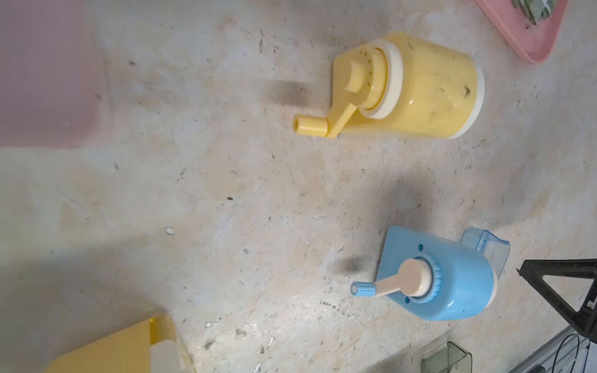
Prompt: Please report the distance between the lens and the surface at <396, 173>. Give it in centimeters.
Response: I'd estimate 26.2 centimeters.

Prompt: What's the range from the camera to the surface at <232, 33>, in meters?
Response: Its depth is about 0.202 meters.

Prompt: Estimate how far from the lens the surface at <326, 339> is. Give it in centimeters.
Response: I'd estimate 25.5 centimeters.

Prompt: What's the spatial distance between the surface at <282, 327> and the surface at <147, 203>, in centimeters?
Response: Close to 12.2 centimeters.

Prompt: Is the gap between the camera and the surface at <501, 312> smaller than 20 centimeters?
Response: No

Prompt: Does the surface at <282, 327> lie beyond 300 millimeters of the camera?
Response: No

